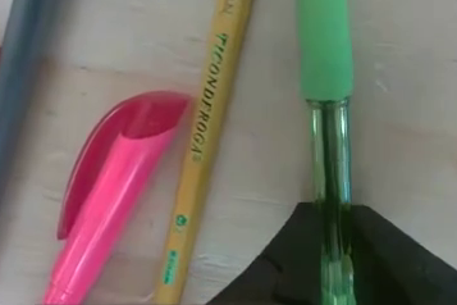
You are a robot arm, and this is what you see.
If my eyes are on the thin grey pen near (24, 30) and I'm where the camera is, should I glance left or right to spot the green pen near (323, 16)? right
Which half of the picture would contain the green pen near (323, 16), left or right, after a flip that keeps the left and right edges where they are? right
